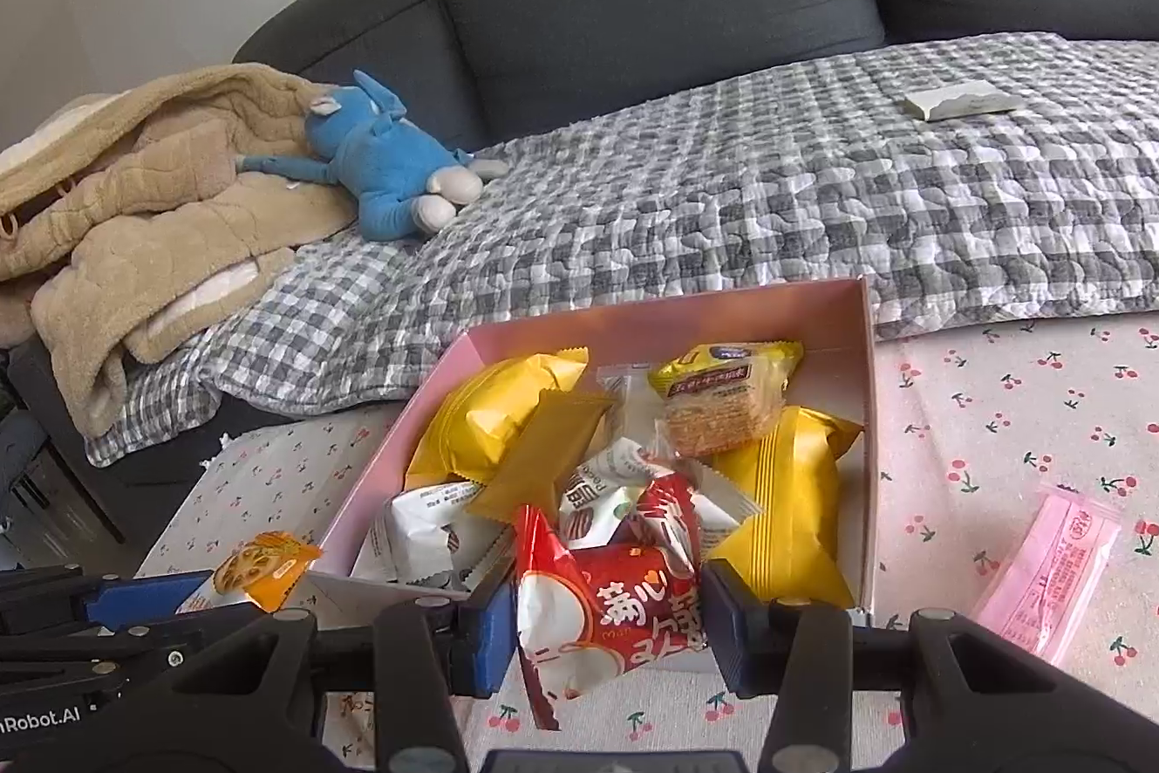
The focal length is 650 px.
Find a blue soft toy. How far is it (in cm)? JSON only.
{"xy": [411, 186], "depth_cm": 70.2}
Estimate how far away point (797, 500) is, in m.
0.22
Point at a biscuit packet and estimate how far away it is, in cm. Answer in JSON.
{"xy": [721, 394], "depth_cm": 24.0}
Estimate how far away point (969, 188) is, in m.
0.31
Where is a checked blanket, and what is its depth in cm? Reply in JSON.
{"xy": [736, 158], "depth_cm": 43.9}
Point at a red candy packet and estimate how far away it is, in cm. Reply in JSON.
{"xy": [596, 615], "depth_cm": 12.7}
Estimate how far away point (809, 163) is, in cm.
37.9
